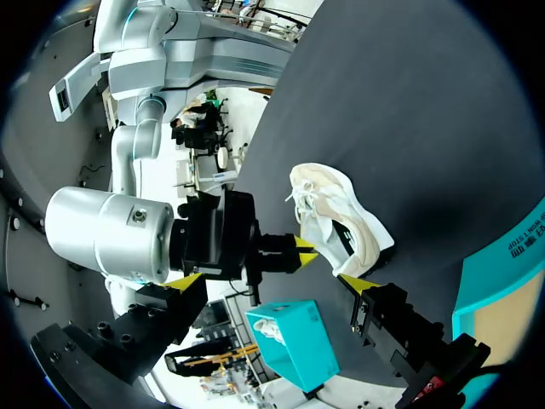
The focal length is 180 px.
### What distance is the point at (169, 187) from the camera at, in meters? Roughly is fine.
3.37 m

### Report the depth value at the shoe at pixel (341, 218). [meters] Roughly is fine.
0.27 m

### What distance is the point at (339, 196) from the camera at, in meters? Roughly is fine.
0.31 m

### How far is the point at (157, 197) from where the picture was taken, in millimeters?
3167 mm

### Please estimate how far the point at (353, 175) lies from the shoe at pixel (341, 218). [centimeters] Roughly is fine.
11 cm

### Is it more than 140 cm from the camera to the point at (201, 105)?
yes

